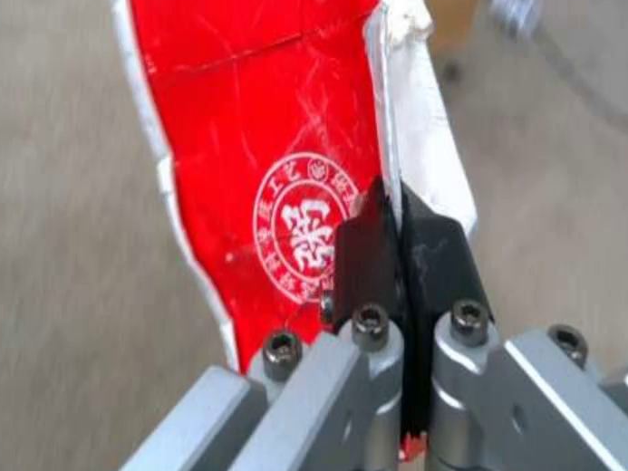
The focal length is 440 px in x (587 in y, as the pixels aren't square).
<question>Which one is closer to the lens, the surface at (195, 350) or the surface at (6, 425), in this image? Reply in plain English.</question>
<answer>Comparing the surface at (195, 350) with the surface at (6, 425), the nearer to the camera is the surface at (6, 425).</answer>
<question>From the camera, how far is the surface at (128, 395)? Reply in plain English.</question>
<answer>The camera is separated from the surface at (128, 395) by 21.6 inches.</answer>
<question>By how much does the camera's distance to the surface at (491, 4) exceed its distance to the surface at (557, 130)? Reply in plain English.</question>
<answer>The extra depth of the surface at (491, 4) over the surface at (557, 130) is 19.5 inches.</answer>
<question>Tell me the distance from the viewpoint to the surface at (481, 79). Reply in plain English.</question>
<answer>The distance between the lens and the surface at (481, 79) is 48.6 inches.</answer>
